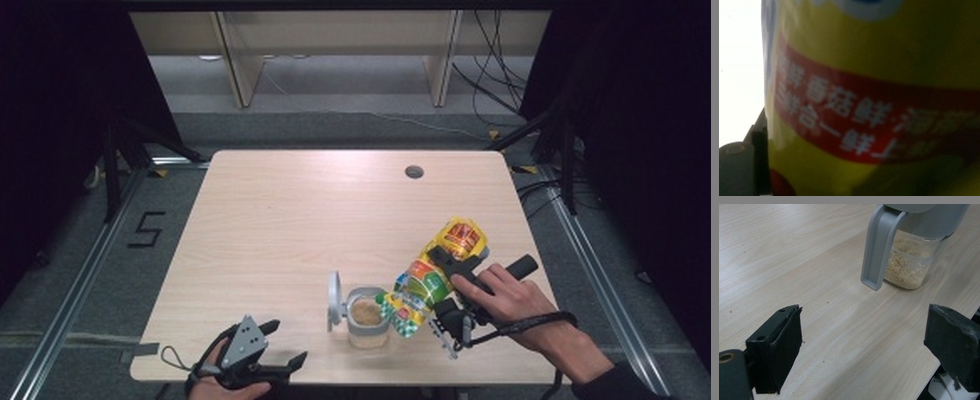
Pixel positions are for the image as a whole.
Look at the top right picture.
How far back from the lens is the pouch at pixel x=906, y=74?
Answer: Estimated at 49mm.
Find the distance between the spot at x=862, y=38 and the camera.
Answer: 46mm.
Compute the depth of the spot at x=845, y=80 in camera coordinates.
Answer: The camera is 50mm from the spot at x=845, y=80.
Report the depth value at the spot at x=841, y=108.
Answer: 52mm, roughly.
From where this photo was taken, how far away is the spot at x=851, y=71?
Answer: Roughly 49mm.
